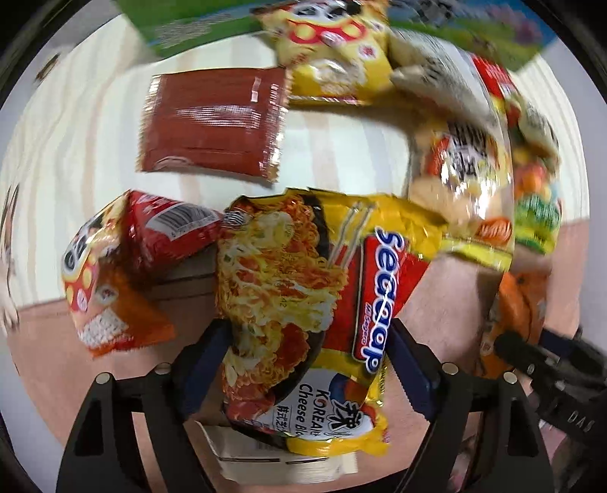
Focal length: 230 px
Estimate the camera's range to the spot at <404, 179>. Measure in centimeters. 16.1 centimeters.
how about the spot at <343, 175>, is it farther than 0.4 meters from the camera No.
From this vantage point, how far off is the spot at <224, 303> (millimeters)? 112 millimeters.
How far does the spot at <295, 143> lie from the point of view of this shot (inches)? 6.2 inches.
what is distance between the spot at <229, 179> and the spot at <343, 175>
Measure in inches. 3.3 inches.
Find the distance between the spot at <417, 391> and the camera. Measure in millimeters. 70 millimeters.
